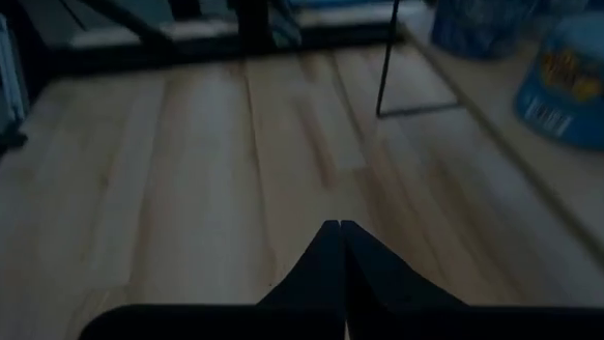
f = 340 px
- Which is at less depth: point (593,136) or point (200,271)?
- Point (593,136).
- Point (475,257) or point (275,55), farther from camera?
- Point (275,55).
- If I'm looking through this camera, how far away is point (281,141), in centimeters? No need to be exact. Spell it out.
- Forty-six centimetres.
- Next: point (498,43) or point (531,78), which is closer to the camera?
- Point (531,78).
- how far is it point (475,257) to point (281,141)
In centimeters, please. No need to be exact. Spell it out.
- Twenty-seven centimetres.
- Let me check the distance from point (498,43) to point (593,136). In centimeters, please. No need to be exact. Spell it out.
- Thirteen centimetres.
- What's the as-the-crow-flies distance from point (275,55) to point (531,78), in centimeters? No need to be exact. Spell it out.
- Forty-seven centimetres.
